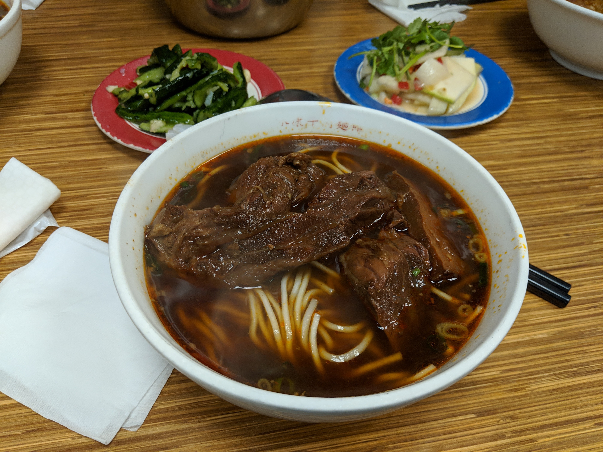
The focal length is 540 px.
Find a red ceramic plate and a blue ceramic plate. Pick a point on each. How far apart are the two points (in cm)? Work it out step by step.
Red ceramic plate: pixel (153, 141), depth ≈ 36.5 cm
Blue ceramic plate: pixel (455, 121), depth ≈ 39.9 cm
Difference across the image ≈ 21.3 cm
Depth difference = 39.9 - 36.5 = 3.4 cm
Straight-line distance = √(difference across the image² + depth difference²) = √(21.3² + 3.4²) = 21.6 cm
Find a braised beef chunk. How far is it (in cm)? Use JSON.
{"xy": [304, 232], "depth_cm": 28.9}
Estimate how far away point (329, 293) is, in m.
0.28
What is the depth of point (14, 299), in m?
0.28
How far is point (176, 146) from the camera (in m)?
0.29
